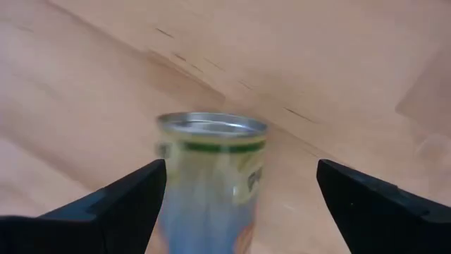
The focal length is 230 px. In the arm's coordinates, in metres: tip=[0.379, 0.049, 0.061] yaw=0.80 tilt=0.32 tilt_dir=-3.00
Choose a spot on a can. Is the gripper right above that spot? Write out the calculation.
Can: pixel (212, 144)
Spot straight below the gripper: (258, 142)
Offset right in the image: about -0.025 m
Offset up in the image: about 0.003 m
Image right, in the arm's axes = (cos(yaw), sin(yaw)) = (cos(0.80), sin(0.80)) = (0.697, 0.717)
Image up, in the arm's axes = (-sin(yaw), cos(yaw)) = (-0.717, 0.697)
Move = offset right * image right + offset up * image up = -0.025 * (0.697, 0.717) + 0.003 * (-0.717, 0.697) = (-0.020, -0.016) m
Goal = tip + move = (0.379, 0.049) + (-0.020, -0.016) = (0.359, 0.033) m
Length of the move = sqrt((-0.020)^2 + (-0.016)^2) = 0.026 m
Lined up (within 0.02 m)? 0.026 >= 0.02, so no
